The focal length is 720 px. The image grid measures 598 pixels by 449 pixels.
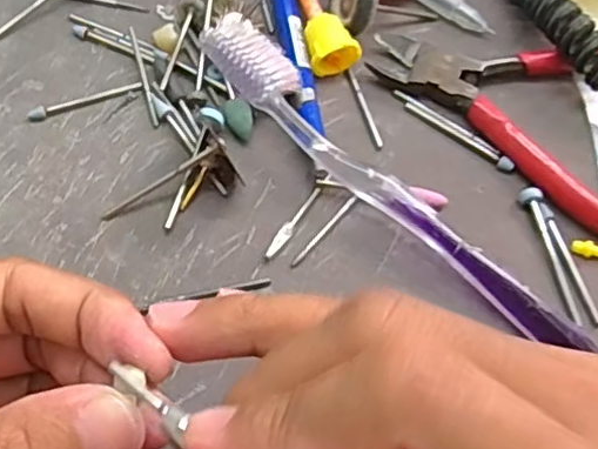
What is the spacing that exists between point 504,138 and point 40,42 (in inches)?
6.83

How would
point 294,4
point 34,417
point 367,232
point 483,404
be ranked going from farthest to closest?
1. point 294,4
2. point 367,232
3. point 34,417
4. point 483,404

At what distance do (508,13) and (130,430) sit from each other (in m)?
0.231

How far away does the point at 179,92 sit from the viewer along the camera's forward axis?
0.253 meters

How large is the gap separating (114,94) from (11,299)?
0.381 feet

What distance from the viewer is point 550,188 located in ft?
0.832

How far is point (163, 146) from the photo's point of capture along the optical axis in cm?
24.7

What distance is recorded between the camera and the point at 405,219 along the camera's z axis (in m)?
0.239

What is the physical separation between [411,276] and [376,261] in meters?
0.012

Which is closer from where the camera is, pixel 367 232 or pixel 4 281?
pixel 4 281

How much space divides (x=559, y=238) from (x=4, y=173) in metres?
0.187

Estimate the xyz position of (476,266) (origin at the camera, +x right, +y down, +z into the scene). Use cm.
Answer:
(5.3, 1.2, 23.1)

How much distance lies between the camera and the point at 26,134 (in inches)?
9.53

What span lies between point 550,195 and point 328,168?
0.074 meters

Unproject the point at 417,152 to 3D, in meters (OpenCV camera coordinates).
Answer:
(0.041, -0.026, 0.262)

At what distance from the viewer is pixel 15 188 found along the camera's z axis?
0.232 metres

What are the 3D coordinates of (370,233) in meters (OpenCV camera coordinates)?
(0.023, 0.002, 0.245)

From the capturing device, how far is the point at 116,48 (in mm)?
263

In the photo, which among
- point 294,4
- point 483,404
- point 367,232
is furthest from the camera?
point 294,4

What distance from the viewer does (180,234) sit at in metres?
0.234

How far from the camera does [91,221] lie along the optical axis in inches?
9.11

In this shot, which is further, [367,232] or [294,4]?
[294,4]

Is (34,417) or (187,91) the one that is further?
(187,91)
